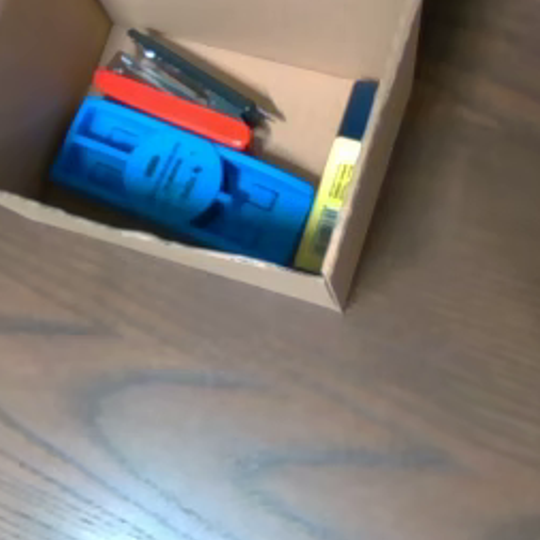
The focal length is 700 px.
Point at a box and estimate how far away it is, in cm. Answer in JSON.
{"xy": [284, 1], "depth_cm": 33.8}
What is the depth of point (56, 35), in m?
0.37
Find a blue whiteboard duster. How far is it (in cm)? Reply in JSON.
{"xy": [137, 163], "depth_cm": 37.5}
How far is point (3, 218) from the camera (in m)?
0.41
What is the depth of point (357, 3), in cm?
32.1
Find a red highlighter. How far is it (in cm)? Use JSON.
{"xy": [161, 105], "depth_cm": 38.3}
